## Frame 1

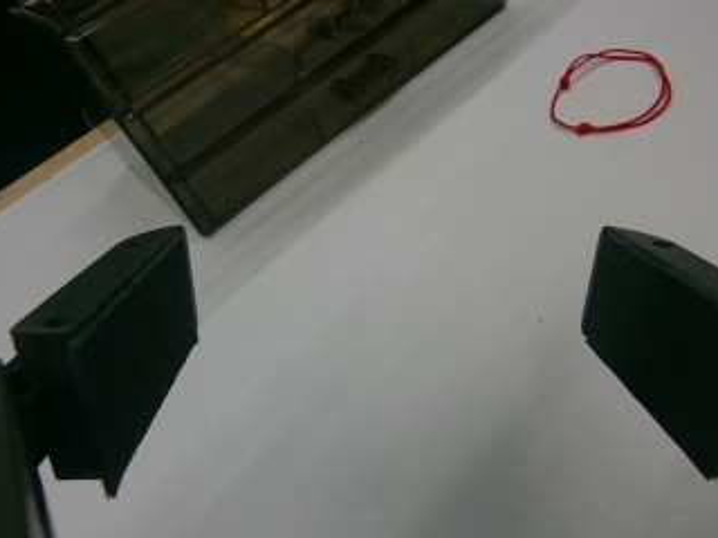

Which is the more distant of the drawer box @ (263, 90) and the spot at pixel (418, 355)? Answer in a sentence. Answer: Checking the drawer box @ (263, 90) against the spot at pixel (418, 355), the farther from the camera turns out to be the drawer box @ (263, 90).
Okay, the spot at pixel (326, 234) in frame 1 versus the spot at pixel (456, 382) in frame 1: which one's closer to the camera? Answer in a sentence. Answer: Weighing the spot at pixel (326, 234) in frame 1 against the spot at pixel (456, 382) in frame 1 for camera distance, the nearer is the spot at pixel (456, 382) in frame 1.
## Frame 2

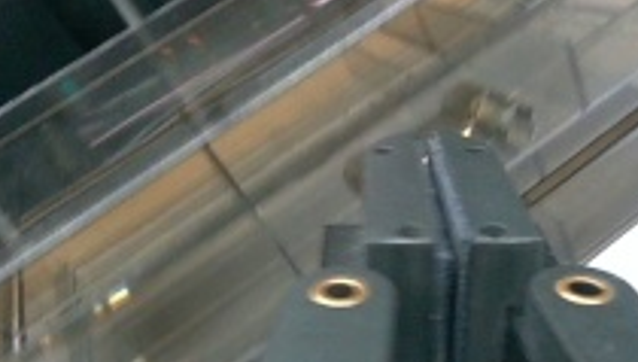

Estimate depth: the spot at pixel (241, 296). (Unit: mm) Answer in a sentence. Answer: From the lens, the spot at pixel (241, 296) is about 160 millimetres away.
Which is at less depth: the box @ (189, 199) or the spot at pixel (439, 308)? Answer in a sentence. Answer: Of the box @ (189, 199) and the spot at pixel (439, 308), the shallower in depth is the spot at pixel (439, 308).
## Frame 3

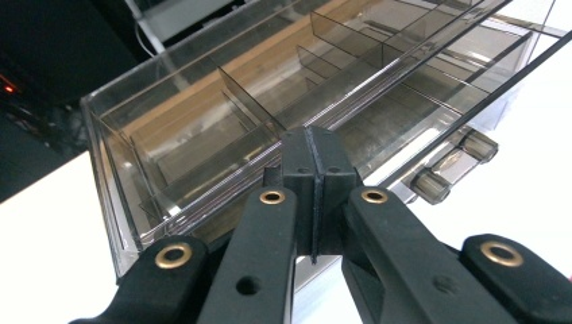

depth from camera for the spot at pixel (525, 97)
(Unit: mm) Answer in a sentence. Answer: The distance from the camera to the spot at pixel (525, 97) is 223 millimetres.
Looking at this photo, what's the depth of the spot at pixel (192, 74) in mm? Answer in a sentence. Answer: Measured from the camera, the spot at pixel (192, 74) is 199 millimetres away.
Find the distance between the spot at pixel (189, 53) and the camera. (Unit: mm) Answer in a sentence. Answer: The z-distance from the camera to the spot at pixel (189, 53) is 191 millimetres.
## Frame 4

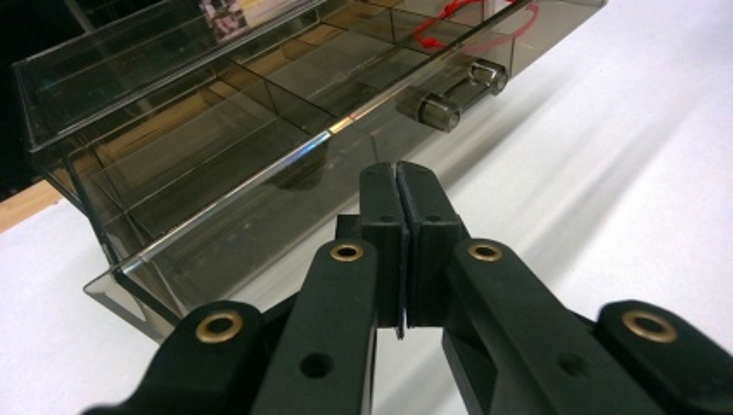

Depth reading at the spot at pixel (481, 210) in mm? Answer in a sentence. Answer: Seen from the camera, the spot at pixel (481, 210) lies at a depth of 197 millimetres.
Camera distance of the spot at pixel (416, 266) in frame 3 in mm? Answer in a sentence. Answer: Relative to the camera, the spot at pixel (416, 266) in frame 3 sits at a depth of 54 millimetres.
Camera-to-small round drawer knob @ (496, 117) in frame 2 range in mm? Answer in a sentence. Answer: Along the camera's viewing axis, the small round drawer knob @ (496, 117) in frame 2 is 171 millimetres out.
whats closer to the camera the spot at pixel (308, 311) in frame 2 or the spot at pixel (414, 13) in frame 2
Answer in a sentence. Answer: Comparing how far the spot at pixel (308, 311) in frame 2 and the spot at pixel (414, 13) in frame 2 are from the camera, the nearer is the spot at pixel (308, 311) in frame 2.
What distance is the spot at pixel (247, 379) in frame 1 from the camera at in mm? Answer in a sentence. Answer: The spot at pixel (247, 379) in frame 1 lies at roughly 176 millimetres from the camera.
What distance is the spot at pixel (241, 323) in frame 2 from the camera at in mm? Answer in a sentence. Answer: From where the picture was taken, the spot at pixel (241, 323) in frame 2 is about 162 millimetres away.
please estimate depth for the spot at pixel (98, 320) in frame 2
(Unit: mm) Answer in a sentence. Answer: Relative to the camera, the spot at pixel (98, 320) in frame 2 sits at a depth of 149 millimetres.
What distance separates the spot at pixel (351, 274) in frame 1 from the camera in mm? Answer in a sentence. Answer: The spot at pixel (351, 274) in frame 1 lies at roughly 194 millimetres from the camera.
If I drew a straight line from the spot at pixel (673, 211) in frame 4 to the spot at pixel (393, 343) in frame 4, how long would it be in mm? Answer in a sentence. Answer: As the crow flies, the spot at pixel (673, 211) in frame 4 to the spot at pixel (393, 343) in frame 4 is 141 millimetres.
